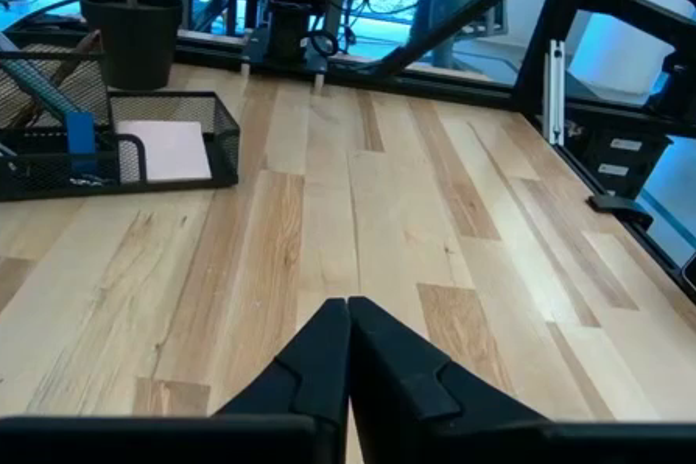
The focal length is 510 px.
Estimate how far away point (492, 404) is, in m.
0.062
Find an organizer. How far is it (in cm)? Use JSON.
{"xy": [25, 165], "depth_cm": 38.2}
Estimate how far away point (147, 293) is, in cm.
32.7
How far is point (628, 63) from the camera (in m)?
3.695
